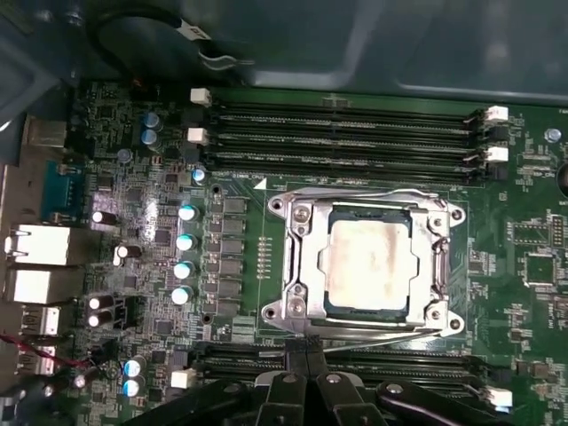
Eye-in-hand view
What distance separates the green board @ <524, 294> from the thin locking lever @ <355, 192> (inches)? Around 4.0in
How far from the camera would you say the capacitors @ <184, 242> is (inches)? Around 6.8in
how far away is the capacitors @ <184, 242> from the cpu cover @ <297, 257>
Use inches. Around 2.2in
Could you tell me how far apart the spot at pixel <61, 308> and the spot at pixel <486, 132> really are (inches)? Around 8.8in
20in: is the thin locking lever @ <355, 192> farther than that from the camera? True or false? False
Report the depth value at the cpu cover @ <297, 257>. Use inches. Around 7.0in
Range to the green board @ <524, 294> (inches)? Around 7.1in
